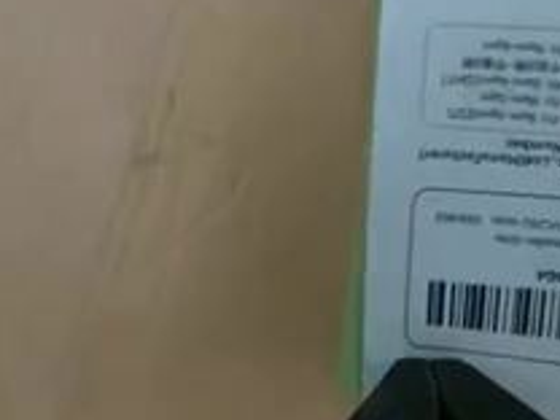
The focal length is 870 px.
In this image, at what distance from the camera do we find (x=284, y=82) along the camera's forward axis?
0.11 meters

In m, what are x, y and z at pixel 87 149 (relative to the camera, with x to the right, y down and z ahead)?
(-0.024, -0.007, 0.111)

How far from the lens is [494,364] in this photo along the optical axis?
0.11 meters

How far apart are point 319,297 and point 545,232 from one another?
29mm

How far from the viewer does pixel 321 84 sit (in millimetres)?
112

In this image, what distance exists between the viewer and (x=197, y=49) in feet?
0.37

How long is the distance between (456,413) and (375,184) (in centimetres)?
3.5

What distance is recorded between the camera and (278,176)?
0.11 metres

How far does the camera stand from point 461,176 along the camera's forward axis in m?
0.11

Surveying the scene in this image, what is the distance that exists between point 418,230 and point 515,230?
12 mm

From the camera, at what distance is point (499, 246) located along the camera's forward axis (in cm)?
10.7

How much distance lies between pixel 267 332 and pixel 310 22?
40 mm

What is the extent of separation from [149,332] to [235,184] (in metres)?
0.02

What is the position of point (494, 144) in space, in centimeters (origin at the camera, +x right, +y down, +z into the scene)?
(2.6, -0.8, 10.7)

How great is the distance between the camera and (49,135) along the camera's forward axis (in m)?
0.11

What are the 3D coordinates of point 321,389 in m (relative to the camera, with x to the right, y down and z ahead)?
(0.006, 0.023, 0.112)

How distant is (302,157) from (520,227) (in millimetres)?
29

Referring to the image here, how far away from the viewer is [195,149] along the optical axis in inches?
4.41
